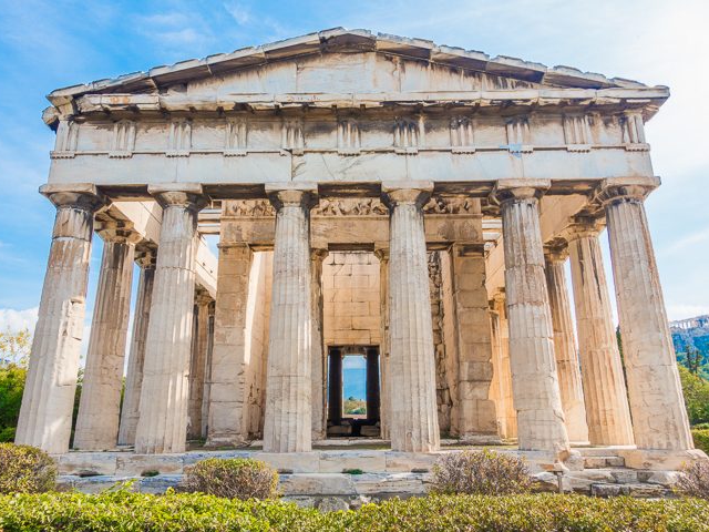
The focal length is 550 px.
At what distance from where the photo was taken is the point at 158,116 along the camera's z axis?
56.5 feet

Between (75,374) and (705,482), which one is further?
(75,374)

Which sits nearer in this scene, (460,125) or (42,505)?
(42,505)

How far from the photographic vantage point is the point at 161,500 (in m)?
7.93

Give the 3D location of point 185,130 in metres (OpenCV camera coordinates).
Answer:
(-5.30, -4.26, 17.18)

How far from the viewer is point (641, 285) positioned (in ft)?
52.4

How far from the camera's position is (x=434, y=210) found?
2194 centimetres

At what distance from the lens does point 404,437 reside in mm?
14741

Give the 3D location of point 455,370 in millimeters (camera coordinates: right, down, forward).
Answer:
(3858, 3987, 20962)

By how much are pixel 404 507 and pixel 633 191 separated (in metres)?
12.9

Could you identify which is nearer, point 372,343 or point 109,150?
point 109,150

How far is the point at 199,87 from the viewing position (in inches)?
681

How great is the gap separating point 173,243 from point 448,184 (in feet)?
27.8

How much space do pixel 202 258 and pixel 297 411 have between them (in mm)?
11866

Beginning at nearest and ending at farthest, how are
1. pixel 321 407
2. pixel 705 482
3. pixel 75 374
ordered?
pixel 705 482 → pixel 75 374 → pixel 321 407

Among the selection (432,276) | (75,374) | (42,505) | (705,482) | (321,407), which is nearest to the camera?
(42,505)

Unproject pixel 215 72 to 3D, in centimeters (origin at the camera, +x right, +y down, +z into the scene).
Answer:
(-438, -610, 1728)

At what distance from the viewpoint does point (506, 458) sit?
37.2 ft

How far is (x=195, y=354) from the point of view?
82.7 feet

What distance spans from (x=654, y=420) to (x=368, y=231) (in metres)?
11.5

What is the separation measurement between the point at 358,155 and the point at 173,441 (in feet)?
32.2

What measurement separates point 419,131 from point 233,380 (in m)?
10.8

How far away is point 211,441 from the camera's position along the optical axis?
18982 mm
